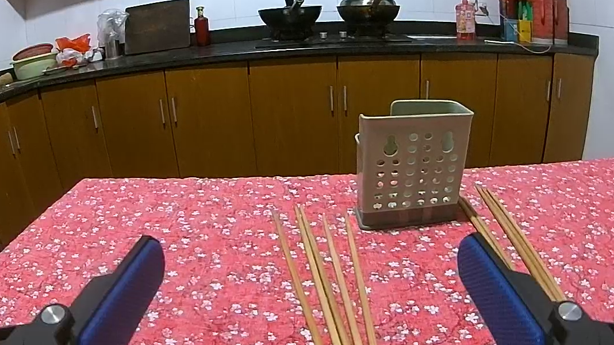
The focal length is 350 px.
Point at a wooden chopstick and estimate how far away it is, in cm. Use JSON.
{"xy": [293, 275], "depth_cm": 34.2}
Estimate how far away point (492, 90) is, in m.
1.576
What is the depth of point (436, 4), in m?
1.972
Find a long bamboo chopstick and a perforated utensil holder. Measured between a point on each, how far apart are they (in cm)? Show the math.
Long bamboo chopstick: pixel (354, 254), depth: about 36.9 cm
Perforated utensil holder: pixel (411, 153), depth: about 39.0 cm
Gap across the image: about 12.8 cm
Depth gap = 39.0 - 36.9 = 2.1 cm
Straight-line distance = sqrt(gap across the image^2 + depth gap^2) = sqrt(12.8^2 + 2.1^2) = 13.0 cm
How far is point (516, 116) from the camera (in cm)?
162.5
